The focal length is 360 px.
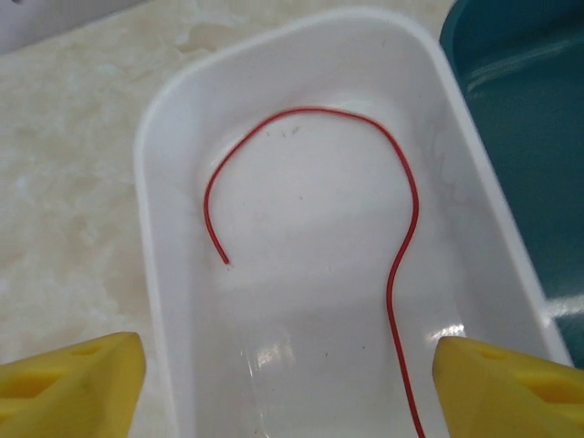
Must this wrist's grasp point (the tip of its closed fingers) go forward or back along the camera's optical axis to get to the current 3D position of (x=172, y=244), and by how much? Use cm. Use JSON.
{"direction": "forward", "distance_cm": 10.2}

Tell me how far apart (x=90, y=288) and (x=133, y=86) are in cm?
16.0

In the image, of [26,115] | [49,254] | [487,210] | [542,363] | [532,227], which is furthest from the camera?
[26,115]

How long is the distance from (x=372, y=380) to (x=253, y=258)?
100mm

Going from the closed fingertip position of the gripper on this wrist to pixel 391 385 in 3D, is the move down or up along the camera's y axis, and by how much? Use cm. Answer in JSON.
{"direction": "down", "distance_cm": 5.6}

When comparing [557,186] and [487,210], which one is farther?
[557,186]

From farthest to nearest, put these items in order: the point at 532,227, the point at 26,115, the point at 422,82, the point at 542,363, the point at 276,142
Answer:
the point at 26,115, the point at 276,142, the point at 532,227, the point at 422,82, the point at 542,363

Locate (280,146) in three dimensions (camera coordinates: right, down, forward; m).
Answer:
(-0.004, -0.051, 0.241)

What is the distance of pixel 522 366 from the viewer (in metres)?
0.07

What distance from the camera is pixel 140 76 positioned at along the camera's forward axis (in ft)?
0.94

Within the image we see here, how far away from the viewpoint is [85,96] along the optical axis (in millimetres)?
293

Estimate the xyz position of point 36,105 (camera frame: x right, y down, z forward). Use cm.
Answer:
(-21.2, -9.9, 30.2)

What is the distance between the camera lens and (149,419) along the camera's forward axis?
22.5 centimetres

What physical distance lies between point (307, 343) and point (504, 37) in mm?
213

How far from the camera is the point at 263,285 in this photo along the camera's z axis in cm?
22.4

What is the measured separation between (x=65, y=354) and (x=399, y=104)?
0.679ft

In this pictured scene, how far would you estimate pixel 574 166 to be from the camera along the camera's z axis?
20.3 cm

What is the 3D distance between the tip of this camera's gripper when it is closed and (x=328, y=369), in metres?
0.12

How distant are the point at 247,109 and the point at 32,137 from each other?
0.20 metres

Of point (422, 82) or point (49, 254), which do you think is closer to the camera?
point (422, 82)

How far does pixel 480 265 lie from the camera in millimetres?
171

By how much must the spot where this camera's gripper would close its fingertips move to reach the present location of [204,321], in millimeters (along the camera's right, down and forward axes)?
(-47, 22, 110)

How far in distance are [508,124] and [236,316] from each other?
7.98 inches

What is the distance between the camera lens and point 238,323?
8.73 inches

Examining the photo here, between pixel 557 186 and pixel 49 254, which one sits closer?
pixel 557 186

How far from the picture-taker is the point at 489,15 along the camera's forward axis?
0.19 m

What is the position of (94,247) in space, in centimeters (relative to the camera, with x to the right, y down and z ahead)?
(-14.0, 1.9, 26.0)
